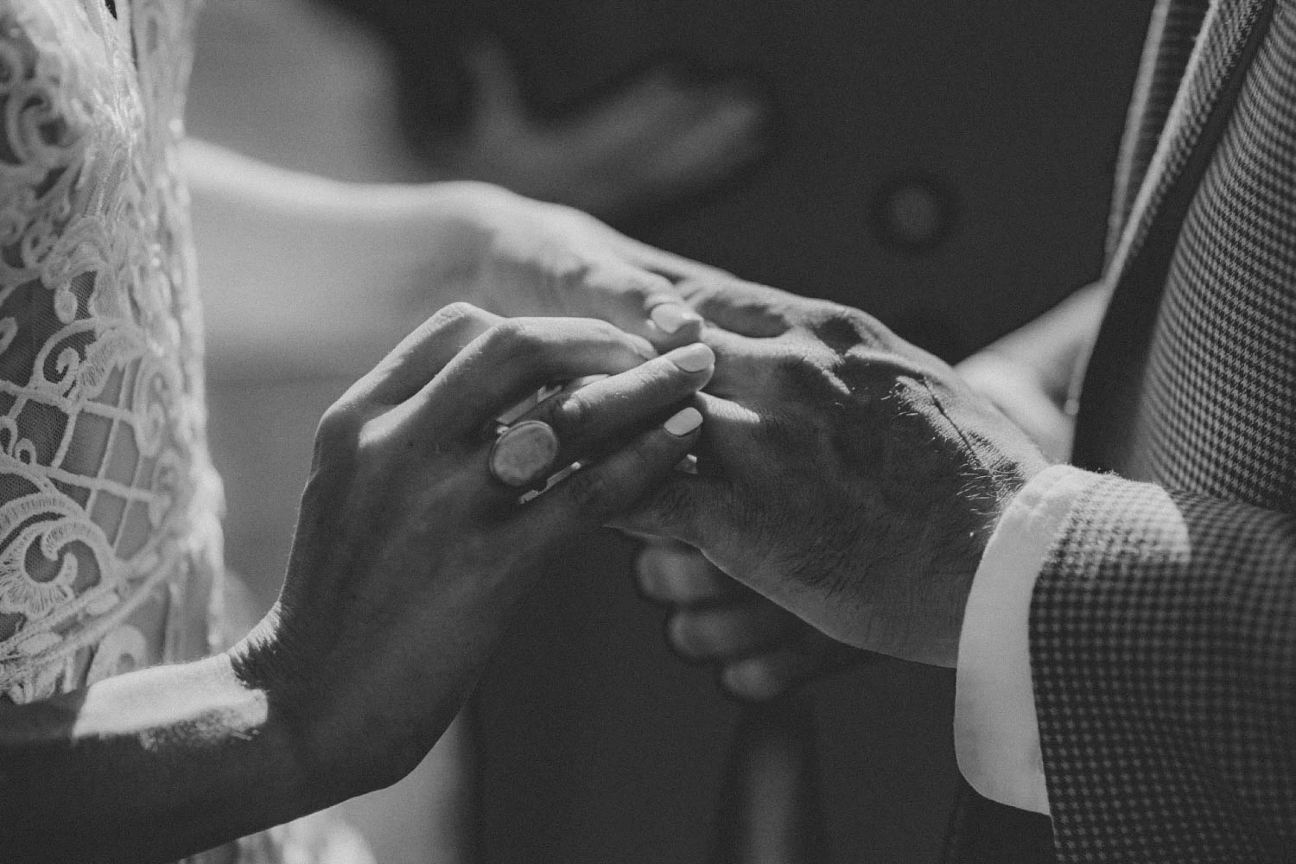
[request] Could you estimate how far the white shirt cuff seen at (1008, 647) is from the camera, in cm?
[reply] approximately 38.9 cm
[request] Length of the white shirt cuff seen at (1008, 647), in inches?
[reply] approximately 3.5 in
